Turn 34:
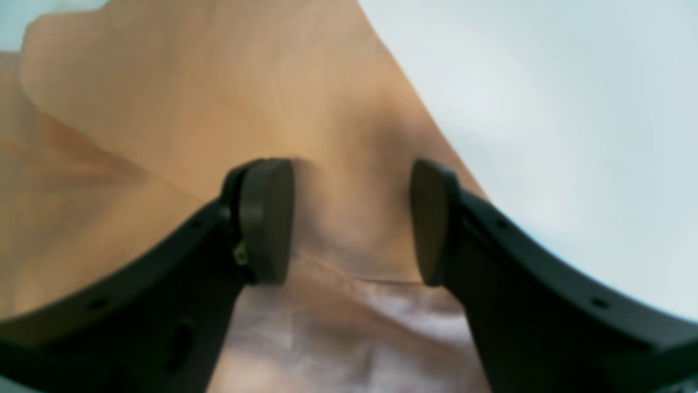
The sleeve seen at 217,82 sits 14.7 centimetres from the camera.
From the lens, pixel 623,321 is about 4.7 centimetres away.
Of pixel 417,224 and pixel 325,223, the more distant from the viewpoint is pixel 325,223.
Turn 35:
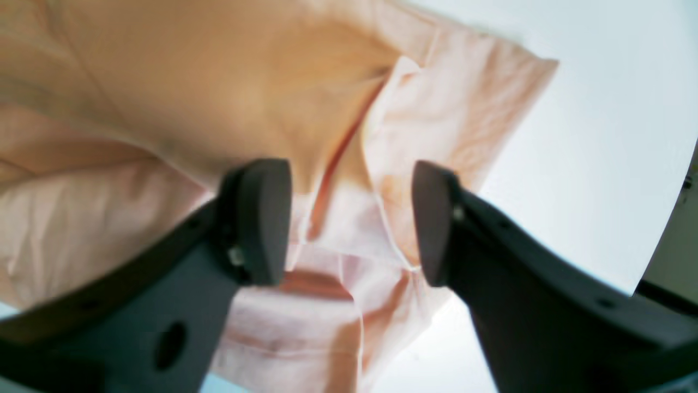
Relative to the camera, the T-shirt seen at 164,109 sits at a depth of 13.8 centimetres.
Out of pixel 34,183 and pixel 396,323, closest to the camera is pixel 34,183.
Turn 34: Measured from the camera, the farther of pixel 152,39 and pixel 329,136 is pixel 152,39.
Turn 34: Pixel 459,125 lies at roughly 12.6 centimetres from the camera.
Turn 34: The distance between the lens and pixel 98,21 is 16.3 centimetres.
